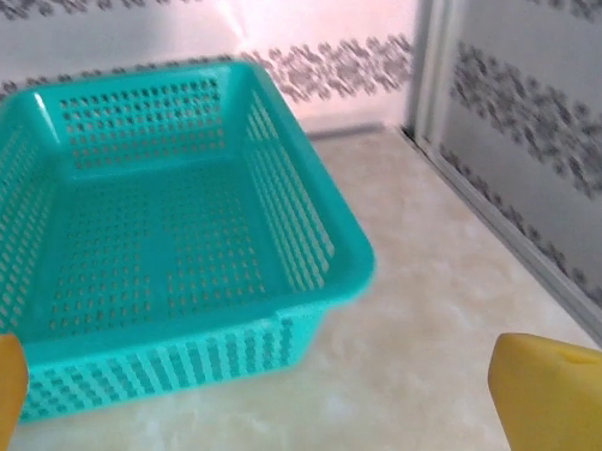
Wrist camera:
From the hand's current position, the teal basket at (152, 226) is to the left.
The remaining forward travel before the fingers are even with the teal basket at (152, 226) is 31cm.
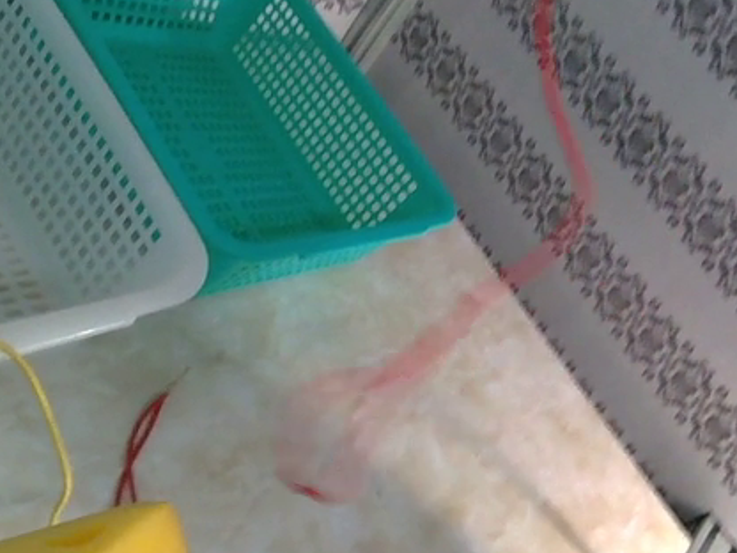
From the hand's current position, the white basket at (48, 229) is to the left.
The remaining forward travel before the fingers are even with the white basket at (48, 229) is 35cm.
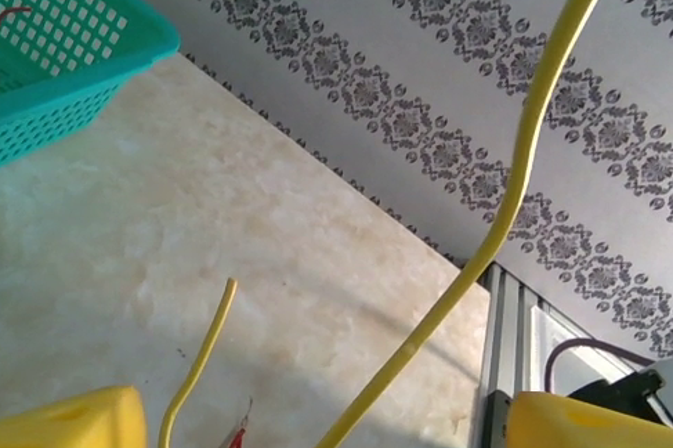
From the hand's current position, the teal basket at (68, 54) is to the left.
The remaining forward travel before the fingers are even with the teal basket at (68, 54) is 38cm.
